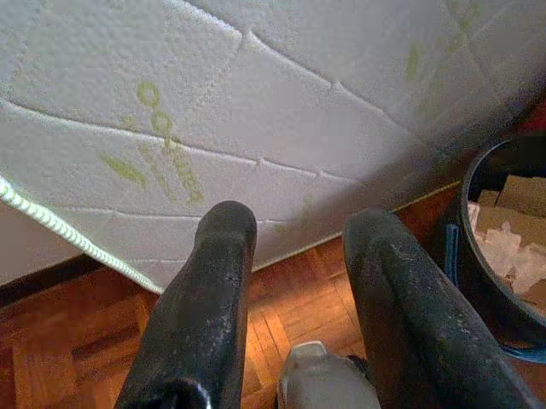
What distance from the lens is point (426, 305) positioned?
6.0 centimetres

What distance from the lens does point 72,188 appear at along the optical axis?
11.51 inches

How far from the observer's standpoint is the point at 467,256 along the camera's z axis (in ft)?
1.368

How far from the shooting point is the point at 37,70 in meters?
0.203

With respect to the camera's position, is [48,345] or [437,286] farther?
[48,345]

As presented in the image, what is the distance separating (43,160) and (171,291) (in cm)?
25.1

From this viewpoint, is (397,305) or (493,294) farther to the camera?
(493,294)

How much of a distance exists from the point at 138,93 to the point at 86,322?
22.24 inches

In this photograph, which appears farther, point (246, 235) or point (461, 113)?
point (461, 113)

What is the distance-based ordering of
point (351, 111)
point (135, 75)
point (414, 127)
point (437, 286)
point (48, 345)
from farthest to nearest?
point (48, 345), point (414, 127), point (351, 111), point (135, 75), point (437, 286)

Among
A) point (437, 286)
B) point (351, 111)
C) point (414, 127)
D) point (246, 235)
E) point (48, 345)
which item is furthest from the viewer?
point (48, 345)

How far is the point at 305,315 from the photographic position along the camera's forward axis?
0.650 m

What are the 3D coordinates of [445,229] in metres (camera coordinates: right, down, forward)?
(0.228, 0.033, 0.459)

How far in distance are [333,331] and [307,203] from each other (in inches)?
10.94

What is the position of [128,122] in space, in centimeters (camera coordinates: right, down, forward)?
(-10.8, -6.1, 25.8)

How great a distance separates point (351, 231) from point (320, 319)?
595 millimetres

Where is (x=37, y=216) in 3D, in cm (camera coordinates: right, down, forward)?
(-20.3, 1.0, 29.9)

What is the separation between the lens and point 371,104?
1.194 ft

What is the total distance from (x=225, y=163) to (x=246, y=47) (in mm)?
127

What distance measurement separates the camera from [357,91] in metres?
0.337

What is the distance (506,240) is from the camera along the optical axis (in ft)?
1.789

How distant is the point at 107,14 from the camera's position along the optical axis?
0.631ft

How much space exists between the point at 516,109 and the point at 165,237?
55.2 centimetres
